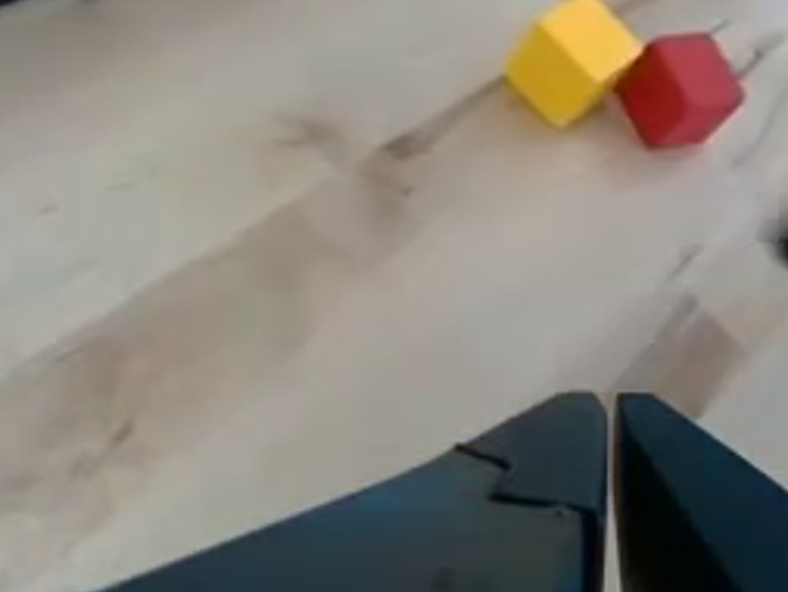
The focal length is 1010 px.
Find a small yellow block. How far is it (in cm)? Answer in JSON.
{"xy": [577, 54], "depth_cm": 34.4}
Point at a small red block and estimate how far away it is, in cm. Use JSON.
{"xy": [680, 88], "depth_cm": 35.7}
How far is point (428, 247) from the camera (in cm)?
31.4
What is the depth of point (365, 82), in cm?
33.4
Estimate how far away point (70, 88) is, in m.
0.287
